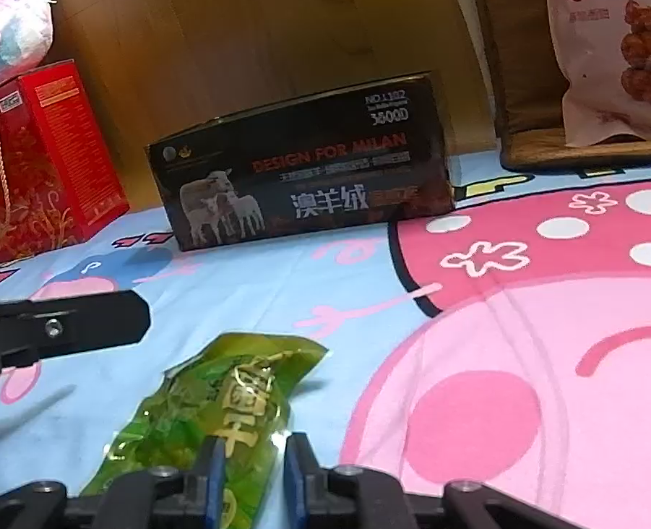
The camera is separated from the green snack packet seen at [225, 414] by 5.3 inches.
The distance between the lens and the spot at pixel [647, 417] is 5.4 inches.
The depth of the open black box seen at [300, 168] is 13.4 inches.
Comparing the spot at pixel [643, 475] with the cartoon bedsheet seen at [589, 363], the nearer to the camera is the spot at pixel [643, 475].
